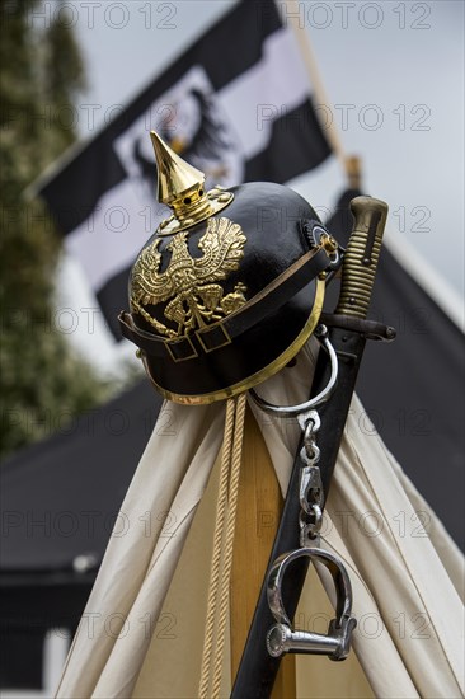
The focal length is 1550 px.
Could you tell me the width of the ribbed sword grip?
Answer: 0.03 m
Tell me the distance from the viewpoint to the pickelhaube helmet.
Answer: 1.42 m
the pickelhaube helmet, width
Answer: 0.21 m
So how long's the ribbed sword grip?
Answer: 0.11 m
